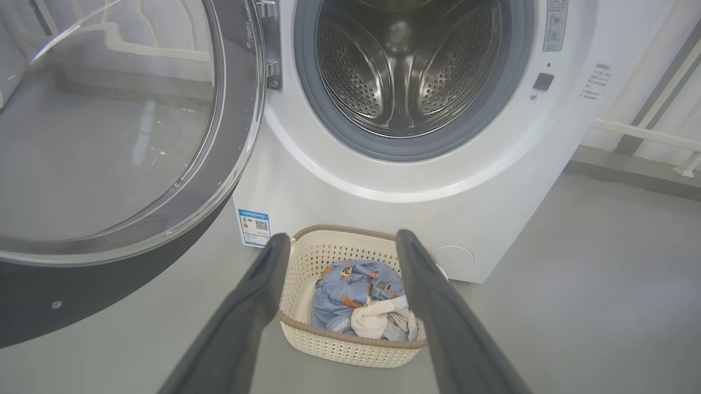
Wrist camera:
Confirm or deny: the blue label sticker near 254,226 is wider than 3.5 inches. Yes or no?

no

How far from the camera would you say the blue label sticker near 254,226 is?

About 0.572 metres from the camera.

